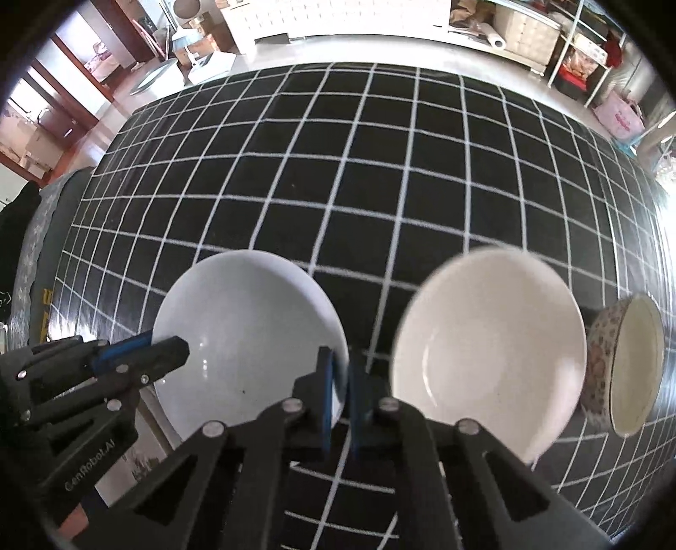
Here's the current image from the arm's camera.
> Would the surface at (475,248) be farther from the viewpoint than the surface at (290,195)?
Nope
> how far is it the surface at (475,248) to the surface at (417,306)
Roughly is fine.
Roughly 91 mm in a straight line.
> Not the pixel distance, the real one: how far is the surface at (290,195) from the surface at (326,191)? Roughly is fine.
About 29 mm.
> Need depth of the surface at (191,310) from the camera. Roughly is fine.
The camera is 139 mm from the surface at (191,310).
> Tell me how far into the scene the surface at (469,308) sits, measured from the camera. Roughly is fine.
The surface at (469,308) sits about 128 mm away.
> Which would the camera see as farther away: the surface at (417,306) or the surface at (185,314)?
The surface at (185,314) is farther.
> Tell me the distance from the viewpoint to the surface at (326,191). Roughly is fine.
Somewhere near 189 mm.
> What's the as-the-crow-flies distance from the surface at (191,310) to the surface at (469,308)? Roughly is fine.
It's about 161 mm.
